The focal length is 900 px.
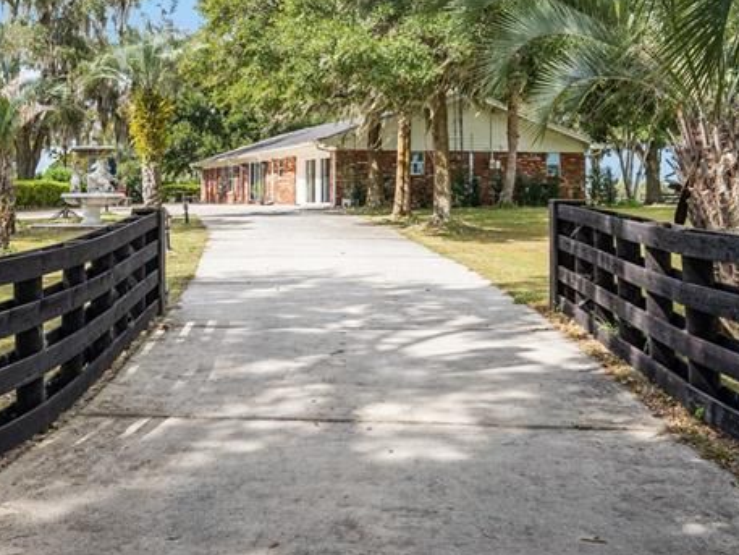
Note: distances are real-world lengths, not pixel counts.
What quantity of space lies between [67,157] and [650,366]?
3977 cm

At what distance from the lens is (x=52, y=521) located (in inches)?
138

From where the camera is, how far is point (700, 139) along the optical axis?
8.44 meters

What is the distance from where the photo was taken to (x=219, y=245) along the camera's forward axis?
53.3 ft

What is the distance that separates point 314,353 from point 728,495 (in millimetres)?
3490

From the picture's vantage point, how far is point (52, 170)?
166ft

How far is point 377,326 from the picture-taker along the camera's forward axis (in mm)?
8101

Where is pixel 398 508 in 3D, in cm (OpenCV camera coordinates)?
(11, 92, 376)

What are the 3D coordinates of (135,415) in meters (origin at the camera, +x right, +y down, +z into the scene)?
(-1.35, 0.78, 5.13)

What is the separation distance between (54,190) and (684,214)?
3256 cm

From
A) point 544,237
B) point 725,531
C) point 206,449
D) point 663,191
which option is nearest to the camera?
point 725,531

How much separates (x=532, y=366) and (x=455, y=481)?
254 centimetres

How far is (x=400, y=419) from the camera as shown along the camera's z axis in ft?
16.8

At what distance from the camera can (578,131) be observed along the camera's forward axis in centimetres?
3068

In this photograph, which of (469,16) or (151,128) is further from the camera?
(151,128)

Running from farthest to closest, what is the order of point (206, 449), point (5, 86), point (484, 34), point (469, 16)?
point (5, 86) > point (484, 34) > point (469, 16) > point (206, 449)

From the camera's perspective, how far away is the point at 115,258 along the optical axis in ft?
21.4

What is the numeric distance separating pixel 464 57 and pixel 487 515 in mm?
14817

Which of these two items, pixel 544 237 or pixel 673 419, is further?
pixel 544 237

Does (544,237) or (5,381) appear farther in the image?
(544,237)

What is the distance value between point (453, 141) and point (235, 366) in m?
27.1

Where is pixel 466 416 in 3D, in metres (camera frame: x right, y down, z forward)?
(0.53, 0.77, 5.23)

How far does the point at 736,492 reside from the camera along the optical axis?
4.03 meters
